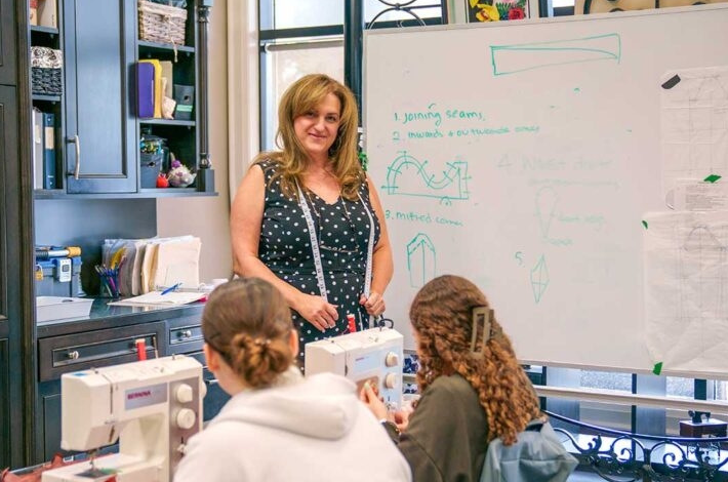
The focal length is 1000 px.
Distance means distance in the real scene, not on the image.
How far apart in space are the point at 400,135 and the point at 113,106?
1.23 metres

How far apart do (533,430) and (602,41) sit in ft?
4.91

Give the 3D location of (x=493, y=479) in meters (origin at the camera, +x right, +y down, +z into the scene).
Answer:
(0.25, 0.46, 1.93)

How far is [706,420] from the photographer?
385 cm

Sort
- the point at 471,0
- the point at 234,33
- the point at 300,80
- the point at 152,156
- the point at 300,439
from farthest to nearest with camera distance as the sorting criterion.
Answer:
the point at 234,33 > the point at 152,156 > the point at 471,0 > the point at 300,80 > the point at 300,439

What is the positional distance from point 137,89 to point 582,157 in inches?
72.2

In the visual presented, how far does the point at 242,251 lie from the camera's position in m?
2.83

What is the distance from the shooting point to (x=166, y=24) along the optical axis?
4.13 m

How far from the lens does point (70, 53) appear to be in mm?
3688

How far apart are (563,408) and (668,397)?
1178 millimetres

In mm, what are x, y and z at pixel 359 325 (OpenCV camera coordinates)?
(-14, 248, 2935)

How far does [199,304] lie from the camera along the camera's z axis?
3952mm

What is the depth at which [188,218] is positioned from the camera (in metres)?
4.72

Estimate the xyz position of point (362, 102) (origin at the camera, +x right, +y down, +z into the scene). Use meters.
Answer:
(-0.01, -0.48, 3.47)

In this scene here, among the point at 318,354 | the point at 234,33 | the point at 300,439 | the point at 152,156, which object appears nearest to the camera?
the point at 300,439

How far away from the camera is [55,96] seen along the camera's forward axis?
3585mm

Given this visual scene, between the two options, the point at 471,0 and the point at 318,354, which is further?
the point at 471,0

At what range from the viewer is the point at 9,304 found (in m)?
3.26

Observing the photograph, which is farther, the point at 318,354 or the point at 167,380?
the point at 318,354

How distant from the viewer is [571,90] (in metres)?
3.11

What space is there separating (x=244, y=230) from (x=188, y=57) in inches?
65.8

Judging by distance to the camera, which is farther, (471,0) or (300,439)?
(471,0)

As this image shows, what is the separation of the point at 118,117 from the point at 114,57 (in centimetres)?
23
